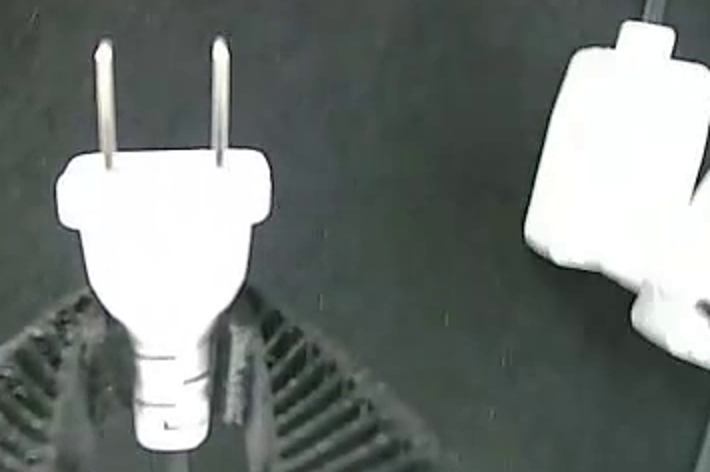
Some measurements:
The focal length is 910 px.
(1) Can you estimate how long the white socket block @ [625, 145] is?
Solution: 5.8 centimetres
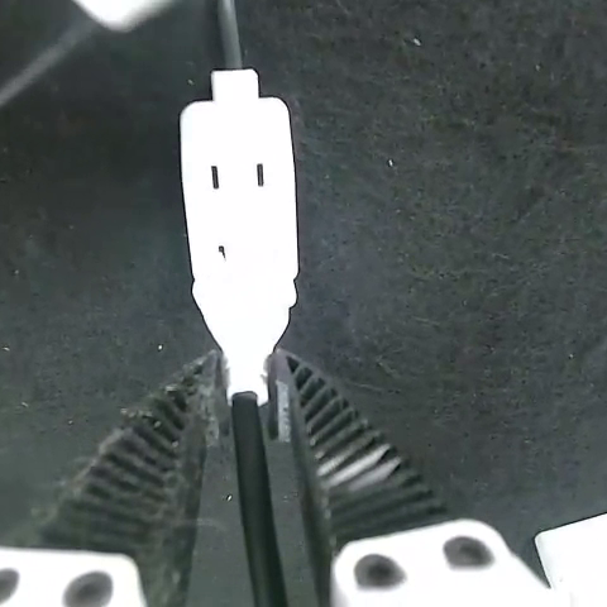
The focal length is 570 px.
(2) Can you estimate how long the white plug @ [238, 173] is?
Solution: 8.3 centimetres
